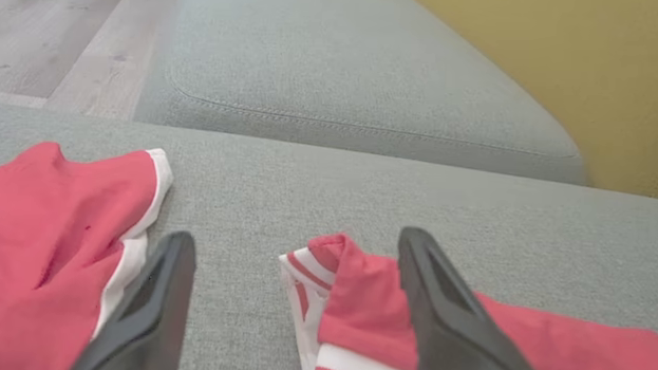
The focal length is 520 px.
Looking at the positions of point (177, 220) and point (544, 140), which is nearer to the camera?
point (177, 220)

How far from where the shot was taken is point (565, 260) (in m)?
0.333

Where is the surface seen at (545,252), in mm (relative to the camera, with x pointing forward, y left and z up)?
(337, -137, -43)

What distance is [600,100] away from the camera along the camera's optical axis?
2.413 ft

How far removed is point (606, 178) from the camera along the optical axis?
70.9cm

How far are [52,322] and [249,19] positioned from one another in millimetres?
614

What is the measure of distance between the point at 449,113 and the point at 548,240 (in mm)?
302

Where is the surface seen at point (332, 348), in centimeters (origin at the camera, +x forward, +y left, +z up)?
(18.5, -0.1, -5.9)

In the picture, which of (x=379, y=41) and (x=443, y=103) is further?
(x=379, y=41)

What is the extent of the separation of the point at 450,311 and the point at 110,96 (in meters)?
1.279

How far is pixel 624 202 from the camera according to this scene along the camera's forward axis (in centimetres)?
46.5

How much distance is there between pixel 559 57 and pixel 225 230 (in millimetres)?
724

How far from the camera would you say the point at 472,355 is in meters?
0.075

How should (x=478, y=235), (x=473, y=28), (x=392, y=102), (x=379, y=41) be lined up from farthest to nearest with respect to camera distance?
(x=473, y=28) > (x=379, y=41) > (x=392, y=102) > (x=478, y=235)

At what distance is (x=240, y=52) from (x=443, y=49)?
1.161 ft

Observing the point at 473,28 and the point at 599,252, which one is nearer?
the point at 599,252

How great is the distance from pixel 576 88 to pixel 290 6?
44.3cm

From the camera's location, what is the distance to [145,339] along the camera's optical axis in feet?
0.247

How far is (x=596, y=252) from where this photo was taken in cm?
35.4

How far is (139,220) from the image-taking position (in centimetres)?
25.1

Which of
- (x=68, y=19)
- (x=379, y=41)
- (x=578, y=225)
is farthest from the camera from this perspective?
(x=68, y=19)

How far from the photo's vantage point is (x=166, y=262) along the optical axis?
0.091 meters

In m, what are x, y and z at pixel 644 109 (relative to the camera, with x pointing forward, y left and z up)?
(0.667, -0.393, 0.094)
